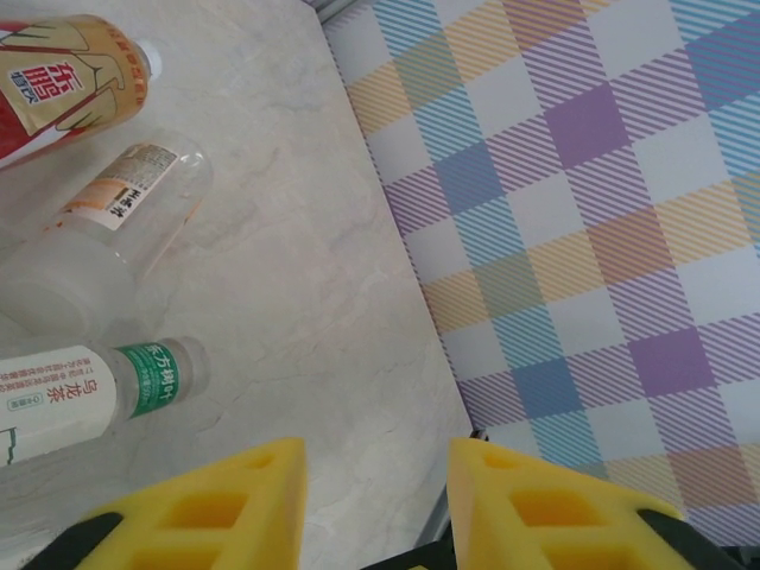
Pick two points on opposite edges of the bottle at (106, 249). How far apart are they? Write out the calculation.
True span ≈ 15.8 cm
Edge pixels: (24, 326), (205, 160)
Span in the image = √((205 - 24)² + (326 - 160)²) = 246 px
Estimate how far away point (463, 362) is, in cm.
77.3
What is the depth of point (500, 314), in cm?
73.3
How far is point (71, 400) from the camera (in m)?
0.20
